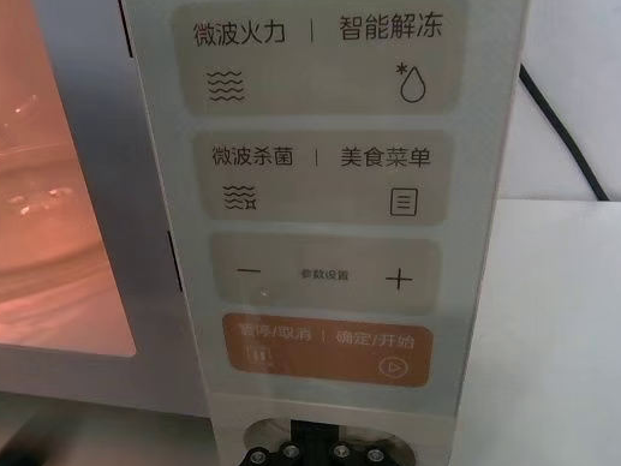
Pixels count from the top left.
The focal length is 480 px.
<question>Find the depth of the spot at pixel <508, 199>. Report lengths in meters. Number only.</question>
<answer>0.41</answer>
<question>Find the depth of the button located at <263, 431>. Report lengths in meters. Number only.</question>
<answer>0.15</answer>
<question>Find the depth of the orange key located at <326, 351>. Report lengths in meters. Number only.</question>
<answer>0.13</answer>
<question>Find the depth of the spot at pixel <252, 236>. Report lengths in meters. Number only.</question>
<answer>0.11</answer>
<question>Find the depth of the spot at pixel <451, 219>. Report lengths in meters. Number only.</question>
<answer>0.11</answer>
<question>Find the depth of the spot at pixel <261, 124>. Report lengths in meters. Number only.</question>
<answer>0.11</answer>
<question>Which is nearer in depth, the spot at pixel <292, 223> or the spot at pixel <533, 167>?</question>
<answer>spot at pixel <292, 223></answer>
